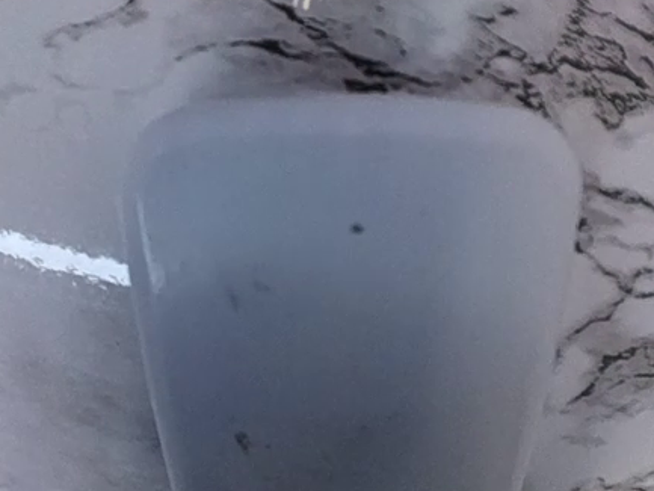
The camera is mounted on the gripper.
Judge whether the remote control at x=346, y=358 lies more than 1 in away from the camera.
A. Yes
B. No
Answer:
A. Yes
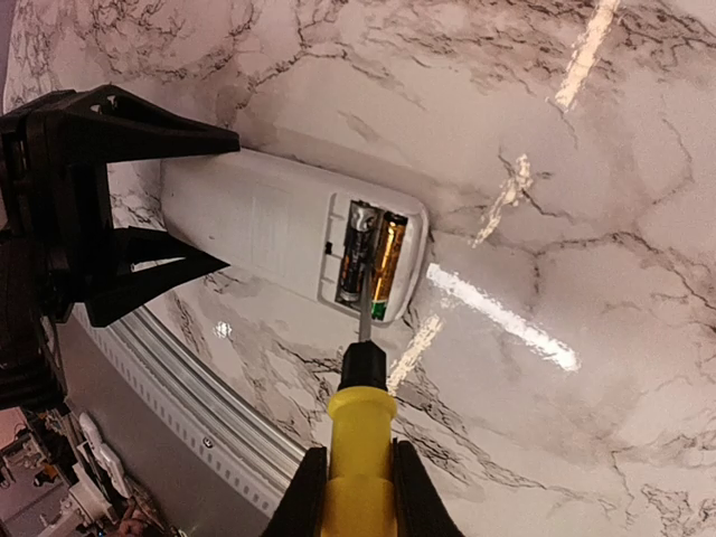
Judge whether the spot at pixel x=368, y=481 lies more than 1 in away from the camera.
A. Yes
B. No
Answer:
A. Yes
